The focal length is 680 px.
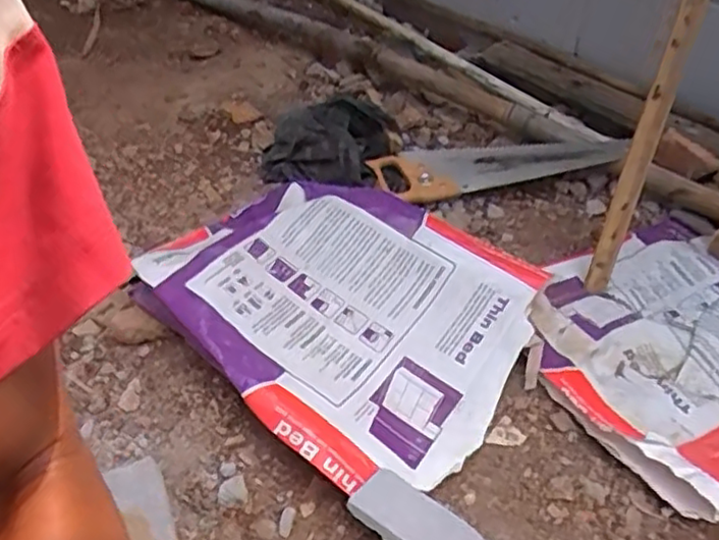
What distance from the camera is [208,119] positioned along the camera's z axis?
1.319 meters

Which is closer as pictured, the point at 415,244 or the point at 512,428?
the point at 512,428

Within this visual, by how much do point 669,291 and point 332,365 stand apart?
51.1 centimetres

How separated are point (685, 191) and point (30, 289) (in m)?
1.036

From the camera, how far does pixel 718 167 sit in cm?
109.3

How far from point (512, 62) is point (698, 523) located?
923 mm

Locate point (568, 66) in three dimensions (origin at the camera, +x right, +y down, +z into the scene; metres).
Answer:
(0.403, -0.391, 1.312)

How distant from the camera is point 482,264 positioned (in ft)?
3.134

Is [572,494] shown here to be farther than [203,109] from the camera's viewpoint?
No

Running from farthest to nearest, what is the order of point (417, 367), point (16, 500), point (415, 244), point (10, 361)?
1. point (415, 244)
2. point (417, 367)
3. point (16, 500)
4. point (10, 361)

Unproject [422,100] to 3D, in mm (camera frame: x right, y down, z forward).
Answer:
(126, -340, 1366)

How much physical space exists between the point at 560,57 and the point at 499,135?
0.736 feet

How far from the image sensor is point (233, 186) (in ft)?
3.901

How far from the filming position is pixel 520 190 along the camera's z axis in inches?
45.72

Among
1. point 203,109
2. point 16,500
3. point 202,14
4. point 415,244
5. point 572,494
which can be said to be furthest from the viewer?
point 202,14

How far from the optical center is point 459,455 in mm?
817

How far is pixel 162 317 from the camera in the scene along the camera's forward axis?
0.926m

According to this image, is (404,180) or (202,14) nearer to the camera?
(404,180)

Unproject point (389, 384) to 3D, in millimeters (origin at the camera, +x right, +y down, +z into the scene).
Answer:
(39, 149, 884)

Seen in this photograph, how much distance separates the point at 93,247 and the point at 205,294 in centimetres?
64.7

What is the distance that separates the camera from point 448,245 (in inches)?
38.69

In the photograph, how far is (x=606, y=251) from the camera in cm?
98.5

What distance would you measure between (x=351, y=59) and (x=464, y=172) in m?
0.443
